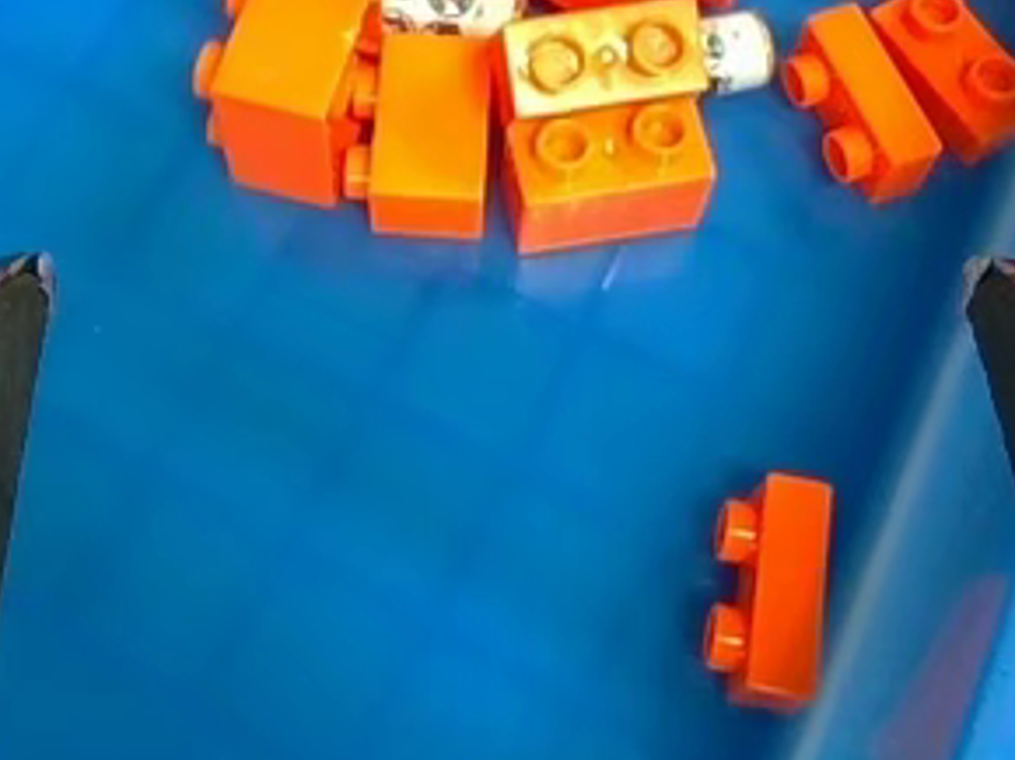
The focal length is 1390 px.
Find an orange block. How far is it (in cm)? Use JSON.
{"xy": [974, 89], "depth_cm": 22.2}
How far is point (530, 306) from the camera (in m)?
0.219
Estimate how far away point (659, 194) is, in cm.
21.1
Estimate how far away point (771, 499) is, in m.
0.191
